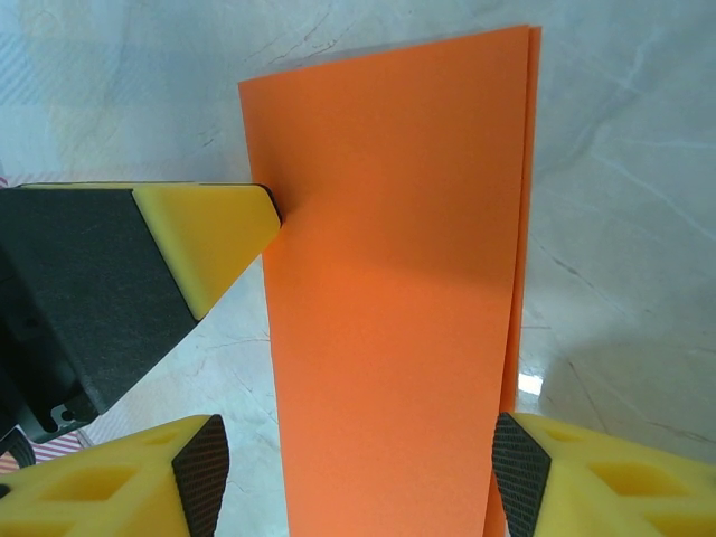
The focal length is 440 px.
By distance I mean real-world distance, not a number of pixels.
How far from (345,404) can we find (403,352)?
37mm

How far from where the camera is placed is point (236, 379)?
0.205 m

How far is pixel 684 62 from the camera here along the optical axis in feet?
0.213

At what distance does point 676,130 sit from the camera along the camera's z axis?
0.068 metres

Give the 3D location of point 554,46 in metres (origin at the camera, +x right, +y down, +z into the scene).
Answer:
(0.035, -0.039, 0.076)

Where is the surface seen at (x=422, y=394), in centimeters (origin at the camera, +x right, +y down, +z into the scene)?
(1.9, 3.4, 11.9)

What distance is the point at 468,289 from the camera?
0.101 meters

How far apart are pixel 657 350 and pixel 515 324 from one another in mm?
26

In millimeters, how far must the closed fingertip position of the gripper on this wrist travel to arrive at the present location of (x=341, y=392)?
53

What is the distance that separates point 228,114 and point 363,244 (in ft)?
0.244

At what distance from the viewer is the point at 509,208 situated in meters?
0.090

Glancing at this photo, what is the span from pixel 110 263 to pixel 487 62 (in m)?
0.093

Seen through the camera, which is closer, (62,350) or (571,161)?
(571,161)

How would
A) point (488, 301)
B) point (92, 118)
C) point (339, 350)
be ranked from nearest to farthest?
point (488, 301) < point (339, 350) < point (92, 118)

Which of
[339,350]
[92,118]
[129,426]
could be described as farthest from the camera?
[129,426]

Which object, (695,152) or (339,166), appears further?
(339,166)

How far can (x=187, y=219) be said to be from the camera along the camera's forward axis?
4.23 inches

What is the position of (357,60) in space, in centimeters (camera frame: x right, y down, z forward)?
(0.1, -5.1, 10.7)

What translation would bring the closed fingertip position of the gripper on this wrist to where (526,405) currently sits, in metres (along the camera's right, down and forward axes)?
(0.038, -0.004, 0.006)

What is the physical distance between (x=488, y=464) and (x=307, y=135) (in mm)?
100

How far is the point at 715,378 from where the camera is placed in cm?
7.2

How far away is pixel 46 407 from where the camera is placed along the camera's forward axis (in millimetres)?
112

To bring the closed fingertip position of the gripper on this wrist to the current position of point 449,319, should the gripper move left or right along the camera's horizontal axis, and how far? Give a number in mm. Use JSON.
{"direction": "right", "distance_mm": 22}

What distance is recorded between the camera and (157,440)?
78 mm

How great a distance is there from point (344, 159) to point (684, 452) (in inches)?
3.77

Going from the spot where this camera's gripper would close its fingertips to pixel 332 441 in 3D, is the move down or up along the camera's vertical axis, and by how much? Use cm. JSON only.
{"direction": "down", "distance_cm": 2.7}

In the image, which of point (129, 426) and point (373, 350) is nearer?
point (373, 350)
